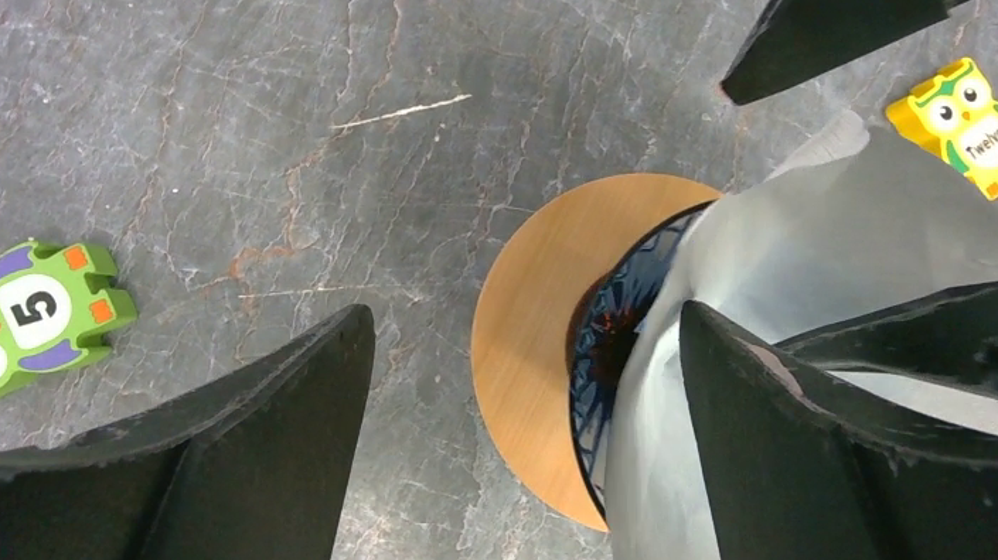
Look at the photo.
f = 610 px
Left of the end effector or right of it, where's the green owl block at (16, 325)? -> left
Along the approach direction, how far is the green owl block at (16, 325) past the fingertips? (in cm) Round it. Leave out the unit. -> 5
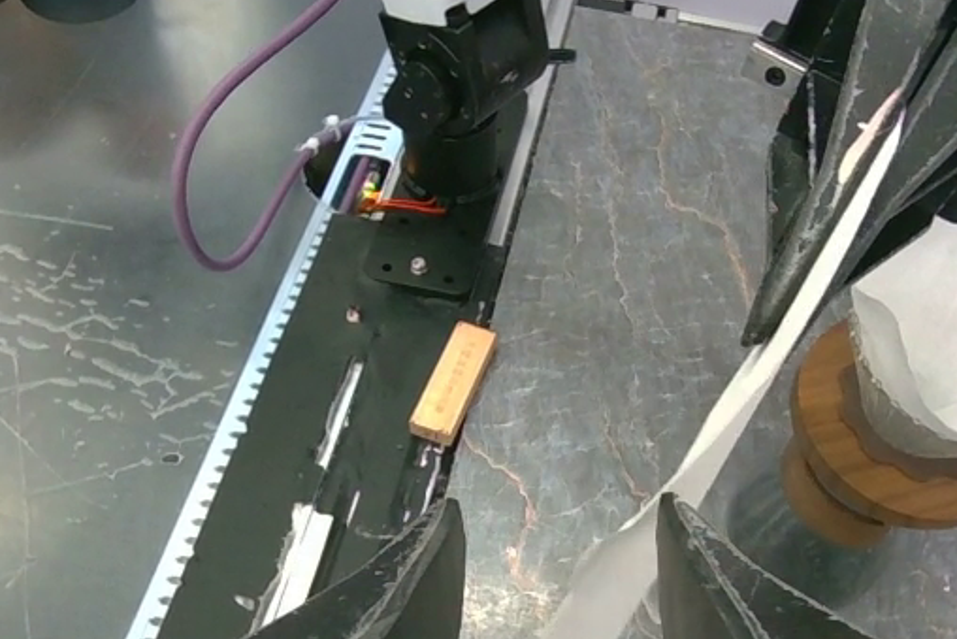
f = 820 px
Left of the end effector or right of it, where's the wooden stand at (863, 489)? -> right
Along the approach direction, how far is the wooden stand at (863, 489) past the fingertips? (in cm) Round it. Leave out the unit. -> 10
